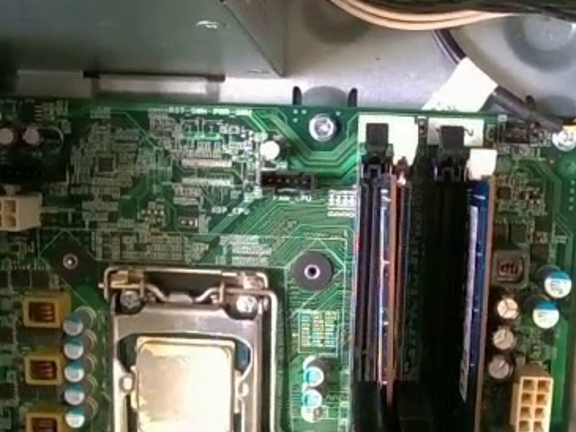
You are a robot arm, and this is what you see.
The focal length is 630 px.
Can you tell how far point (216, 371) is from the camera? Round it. about 0.19 meters
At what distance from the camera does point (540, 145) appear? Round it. about 0.18 meters
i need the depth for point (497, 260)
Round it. about 0.18 meters
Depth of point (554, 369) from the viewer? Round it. about 0.19 meters
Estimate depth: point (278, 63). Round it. about 0.18 meters
